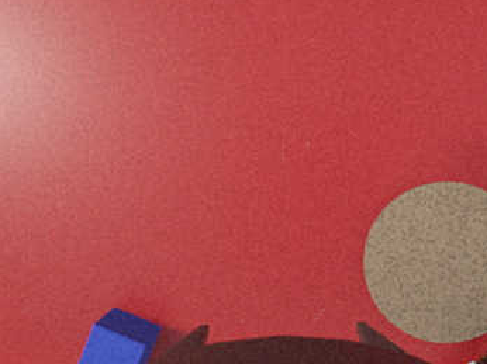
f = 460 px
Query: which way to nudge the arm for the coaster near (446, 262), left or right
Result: Right.
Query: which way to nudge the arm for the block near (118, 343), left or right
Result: Left.
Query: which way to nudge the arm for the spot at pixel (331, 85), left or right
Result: Right.
